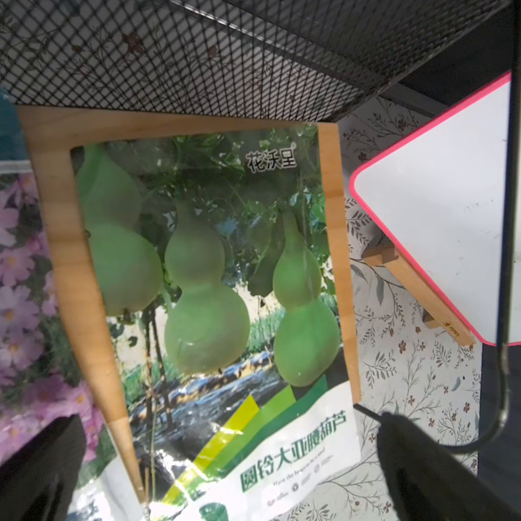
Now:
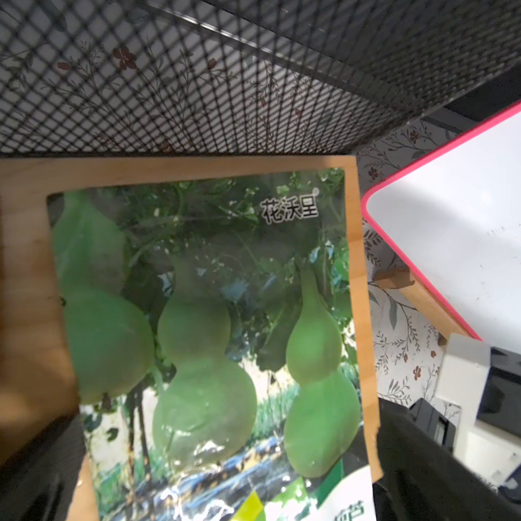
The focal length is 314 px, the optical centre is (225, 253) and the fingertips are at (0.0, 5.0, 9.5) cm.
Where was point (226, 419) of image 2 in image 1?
[224, 334]
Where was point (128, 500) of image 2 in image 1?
[148, 395]
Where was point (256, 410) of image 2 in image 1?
[249, 328]
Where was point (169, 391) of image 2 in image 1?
[176, 309]
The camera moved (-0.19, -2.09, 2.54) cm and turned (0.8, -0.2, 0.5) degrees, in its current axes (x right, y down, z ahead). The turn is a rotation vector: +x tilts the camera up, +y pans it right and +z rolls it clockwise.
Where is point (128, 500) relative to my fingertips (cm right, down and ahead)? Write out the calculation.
In image 1: (148, 395)
Lens distortion: small
With the camera's turn undone = (148, 395) rotated by (-0.8, 0.2, -0.5) degrees = (150, 401)
Parallax in y = 401 − 500 = -99 px
Pixels from centre = 401 − 253 = 148 px
Depth = (focal length × move down − pixels from centre × move ahead) / parallax = (314 × (-2.09) − 148 × 2.54) / (-99) = (-656.26 − 375.92) / (-99) = -1032.18 / (-99) = 10.4 cm
Right of the camera ≈ -3.2 cm
Down from the camera ≈ 7.7 cm
From the fingertips = (right, down, depth) − fingertips = (-3.2, 7.7, 10.4) − (0.0, 5.0, 9.5) = (-3.2, 2.7, 0.9) cm
Between the fingers? no
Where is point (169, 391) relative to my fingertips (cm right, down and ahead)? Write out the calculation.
In image 1: (176, 309)
Lens distortion: small
With the camera's turn undone = (176, 309) rotated by (-0.8, 0.2, -0.5) degrees = (178, 314)
Parallax in y = 314 − 391 = -77 px
Pixels from centre = 314 − 253 = 61 px
Depth = (focal length × move down − pixels from centre × move ahead) / parallax = (314 × (-2.09) − 61 × 2.54) / (-77) = (-656.26 − 154.94) / (-77) = -811.2 / (-77) = 10.5 cm
Right of the camera ≈ -1.9 cm
Down from the camera ≈ 4.3 cm
From the fingertips = (right, down, depth) − fingertips = (-1.9, 4.3, 10.5) − (0.0, 5.0, 9.5) = (-1.9, -0.7, 1.0) cm
Between the fingers? maybe
